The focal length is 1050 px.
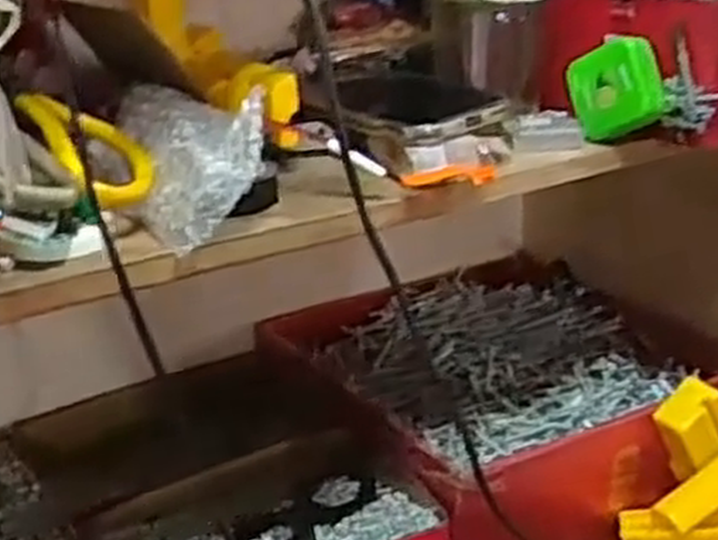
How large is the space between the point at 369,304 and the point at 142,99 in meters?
0.359

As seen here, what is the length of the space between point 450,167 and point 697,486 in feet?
1.073

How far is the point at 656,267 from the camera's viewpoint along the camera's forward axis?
82.5 cm

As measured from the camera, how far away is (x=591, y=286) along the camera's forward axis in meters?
0.920

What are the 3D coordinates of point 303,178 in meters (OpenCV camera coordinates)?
(-0.034, -0.055, 0.628)

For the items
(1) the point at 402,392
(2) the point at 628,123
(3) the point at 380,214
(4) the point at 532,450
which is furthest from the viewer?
(1) the point at 402,392

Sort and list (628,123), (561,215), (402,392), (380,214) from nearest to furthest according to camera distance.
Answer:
1. (380,214)
2. (628,123)
3. (402,392)
4. (561,215)

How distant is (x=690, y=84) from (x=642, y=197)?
157 mm

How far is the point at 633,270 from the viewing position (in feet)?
2.817

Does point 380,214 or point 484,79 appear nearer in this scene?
point 380,214

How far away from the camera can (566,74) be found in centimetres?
70.0

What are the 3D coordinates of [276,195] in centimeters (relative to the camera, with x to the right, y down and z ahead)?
(-4.6, -4.1, 58.0)

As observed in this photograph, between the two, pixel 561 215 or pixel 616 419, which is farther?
pixel 561 215

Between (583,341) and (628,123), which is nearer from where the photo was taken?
(628,123)

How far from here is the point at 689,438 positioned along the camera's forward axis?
748mm

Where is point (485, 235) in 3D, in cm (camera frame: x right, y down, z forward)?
(11.3, -3.2, 97.0)

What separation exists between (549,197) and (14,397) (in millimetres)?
480

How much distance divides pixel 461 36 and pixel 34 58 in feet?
0.941

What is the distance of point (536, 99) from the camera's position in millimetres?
711

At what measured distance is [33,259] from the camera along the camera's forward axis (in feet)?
1.623

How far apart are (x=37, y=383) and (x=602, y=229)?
46.2 cm

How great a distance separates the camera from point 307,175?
2.063 ft

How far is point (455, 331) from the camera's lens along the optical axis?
0.895 metres
